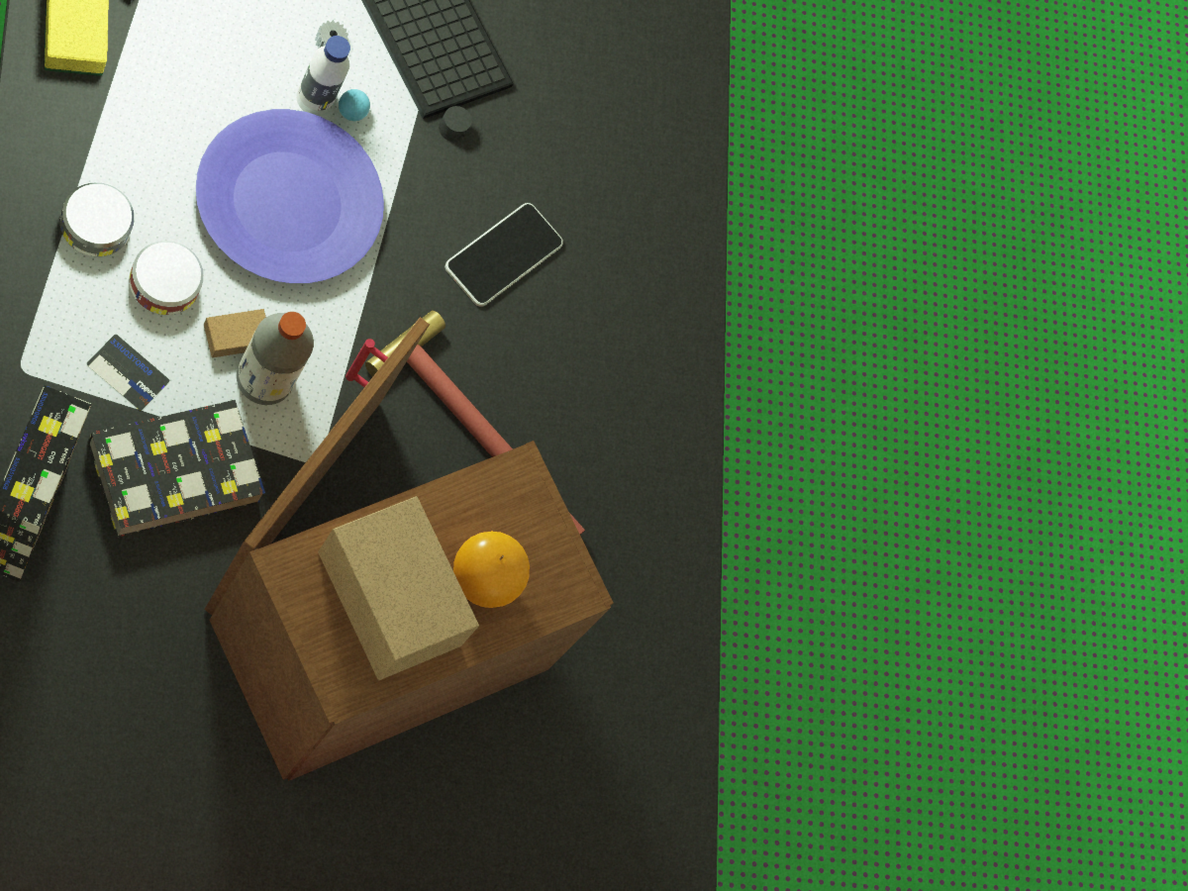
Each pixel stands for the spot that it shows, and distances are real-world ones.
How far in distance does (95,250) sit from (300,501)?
39.9cm

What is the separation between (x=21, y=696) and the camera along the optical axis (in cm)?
333.6

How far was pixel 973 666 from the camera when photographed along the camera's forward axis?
444.4 centimetres

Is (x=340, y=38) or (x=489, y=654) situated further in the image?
(x=340, y=38)

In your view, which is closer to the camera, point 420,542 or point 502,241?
point 420,542

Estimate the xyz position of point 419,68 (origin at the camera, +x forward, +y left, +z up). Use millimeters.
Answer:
(3732, 220, 474)

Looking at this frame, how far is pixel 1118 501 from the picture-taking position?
4.612 metres

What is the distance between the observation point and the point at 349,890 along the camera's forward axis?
11.051 feet

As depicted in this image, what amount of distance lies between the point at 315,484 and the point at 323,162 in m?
0.435

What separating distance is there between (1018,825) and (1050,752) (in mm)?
128

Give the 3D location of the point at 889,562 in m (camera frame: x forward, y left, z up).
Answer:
(4.462, -0.445, -0.176)

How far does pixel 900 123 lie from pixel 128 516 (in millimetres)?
1779

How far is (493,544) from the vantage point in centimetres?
319.8

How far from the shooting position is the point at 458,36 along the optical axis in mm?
3767

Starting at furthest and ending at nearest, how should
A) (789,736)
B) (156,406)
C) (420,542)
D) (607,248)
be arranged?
(789,736)
(607,248)
(156,406)
(420,542)

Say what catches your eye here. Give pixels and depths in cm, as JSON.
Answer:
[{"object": "ball", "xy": [354, 105], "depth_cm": 366.5}, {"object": "book", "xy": [175, 467], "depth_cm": 344.2}]

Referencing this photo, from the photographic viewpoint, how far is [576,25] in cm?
383.9

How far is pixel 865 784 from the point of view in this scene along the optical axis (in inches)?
170.43
